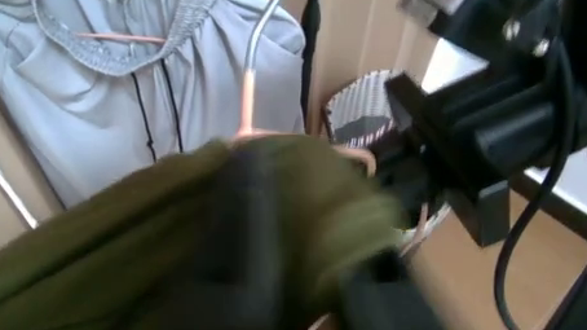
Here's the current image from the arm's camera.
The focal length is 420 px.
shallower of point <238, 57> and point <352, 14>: point <238, 57>
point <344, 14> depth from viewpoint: 1186 mm
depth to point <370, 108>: 1507 mm
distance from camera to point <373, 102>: 1492 mm
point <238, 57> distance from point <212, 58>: 35 mm
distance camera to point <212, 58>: 563 mm
